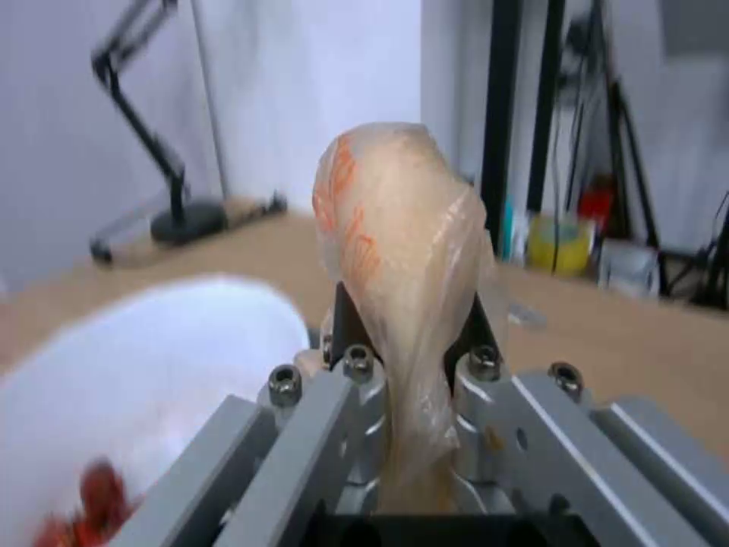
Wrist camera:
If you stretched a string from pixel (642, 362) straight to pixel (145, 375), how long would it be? 19.4 inches
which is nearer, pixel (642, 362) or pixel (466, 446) Pixel (466, 446)
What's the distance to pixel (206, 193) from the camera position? 35.8 inches
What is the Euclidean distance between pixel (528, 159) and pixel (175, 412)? 43.8 inches
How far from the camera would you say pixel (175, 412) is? 13.9 inches
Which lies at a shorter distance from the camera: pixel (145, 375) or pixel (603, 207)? Pixel (145, 375)
